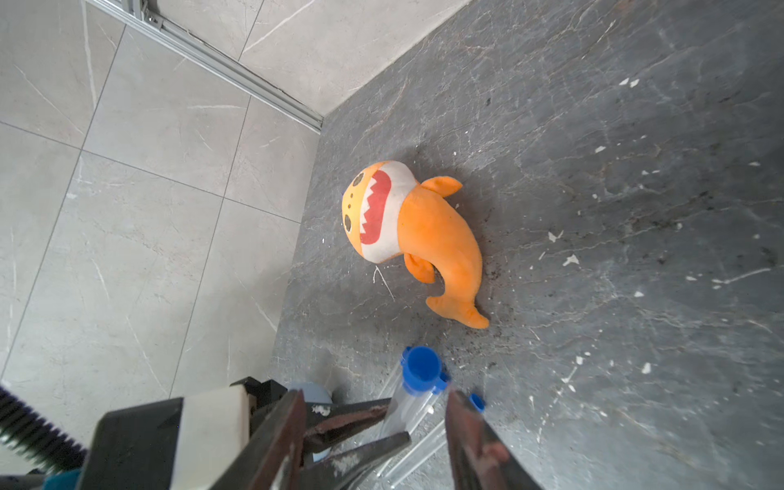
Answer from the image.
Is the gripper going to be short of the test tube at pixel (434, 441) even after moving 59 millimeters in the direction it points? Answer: yes
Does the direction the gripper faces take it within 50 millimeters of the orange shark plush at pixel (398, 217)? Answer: yes
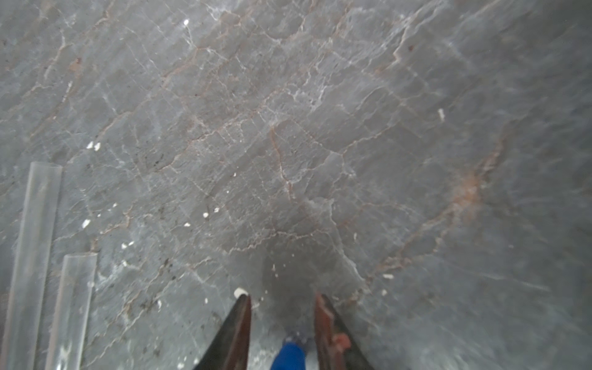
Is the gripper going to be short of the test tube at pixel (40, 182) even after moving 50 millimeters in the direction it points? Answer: yes
